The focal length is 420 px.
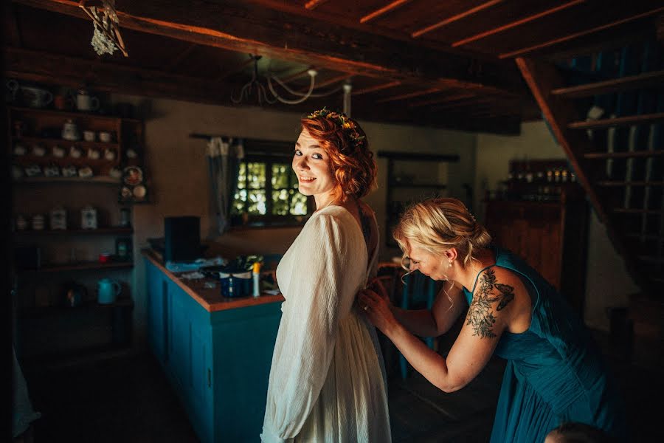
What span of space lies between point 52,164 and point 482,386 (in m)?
4.30

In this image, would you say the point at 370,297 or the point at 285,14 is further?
the point at 285,14

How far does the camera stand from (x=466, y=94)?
474 cm

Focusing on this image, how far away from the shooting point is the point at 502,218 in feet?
19.3

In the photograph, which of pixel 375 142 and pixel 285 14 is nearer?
pixel 285 14

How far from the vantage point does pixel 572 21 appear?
8.32 feet

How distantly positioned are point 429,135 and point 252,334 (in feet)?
16.3

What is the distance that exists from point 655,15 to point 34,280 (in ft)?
16.9

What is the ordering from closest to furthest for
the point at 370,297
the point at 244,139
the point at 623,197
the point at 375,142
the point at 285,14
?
1. the point at 370,297
2. the point at 285,14
3. the point at 623,197
4. the point at 244,139
5. the point at 375,142

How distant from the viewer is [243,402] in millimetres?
2512

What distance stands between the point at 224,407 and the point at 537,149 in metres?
5.79

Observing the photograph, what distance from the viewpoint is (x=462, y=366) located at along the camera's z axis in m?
1.32

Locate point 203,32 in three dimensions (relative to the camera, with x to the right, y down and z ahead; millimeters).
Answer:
(-694, -1021, 2283)

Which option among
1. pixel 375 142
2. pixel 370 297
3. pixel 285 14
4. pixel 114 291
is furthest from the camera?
pixel 375 142

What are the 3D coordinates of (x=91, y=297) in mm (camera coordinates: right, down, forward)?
(-2405, 762, 4207)

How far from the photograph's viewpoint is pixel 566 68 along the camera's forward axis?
3.15 meters

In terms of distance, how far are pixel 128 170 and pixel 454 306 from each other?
3.59 meters

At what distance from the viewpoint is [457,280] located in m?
1.48

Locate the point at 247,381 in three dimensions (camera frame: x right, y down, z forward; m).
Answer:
(-0.51, 0.96, 2.53)

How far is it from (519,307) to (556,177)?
519cm

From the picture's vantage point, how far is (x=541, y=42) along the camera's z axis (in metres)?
2.88

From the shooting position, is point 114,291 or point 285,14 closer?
point 285,14

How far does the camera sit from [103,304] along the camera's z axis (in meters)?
4.04
